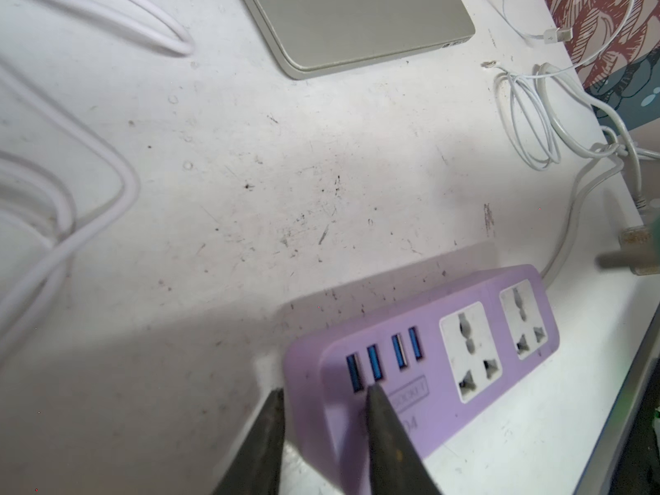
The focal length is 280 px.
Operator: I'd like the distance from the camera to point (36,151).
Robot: Approx. 8.9 cm
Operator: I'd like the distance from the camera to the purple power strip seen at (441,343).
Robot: Approx. 12.2 cm
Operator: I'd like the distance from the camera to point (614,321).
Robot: Approx. 28.5 cm
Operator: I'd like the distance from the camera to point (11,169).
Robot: Approx. 8.5 cm
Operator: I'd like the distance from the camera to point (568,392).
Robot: Approx. 21.6 cm
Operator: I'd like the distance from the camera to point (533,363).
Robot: Approx. 15.1 cm
